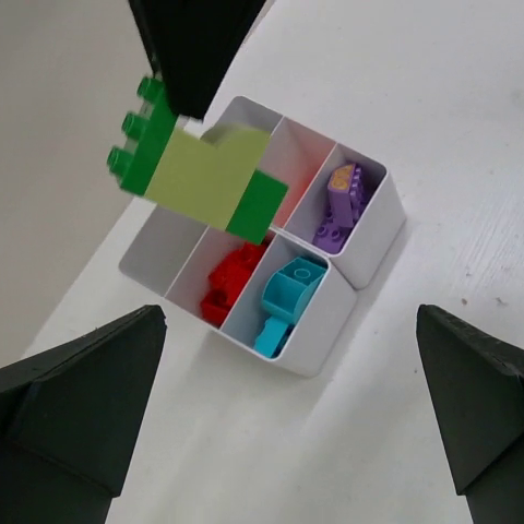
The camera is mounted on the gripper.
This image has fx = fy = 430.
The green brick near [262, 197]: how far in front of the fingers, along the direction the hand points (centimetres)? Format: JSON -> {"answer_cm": 6.4}
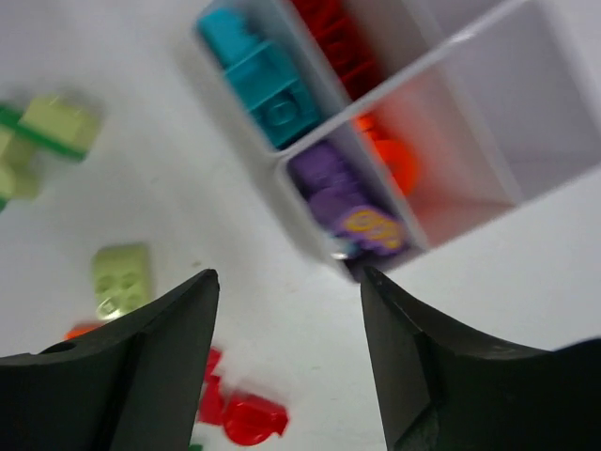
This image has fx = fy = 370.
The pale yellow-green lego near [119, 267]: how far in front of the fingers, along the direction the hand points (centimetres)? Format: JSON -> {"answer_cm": 6.7}
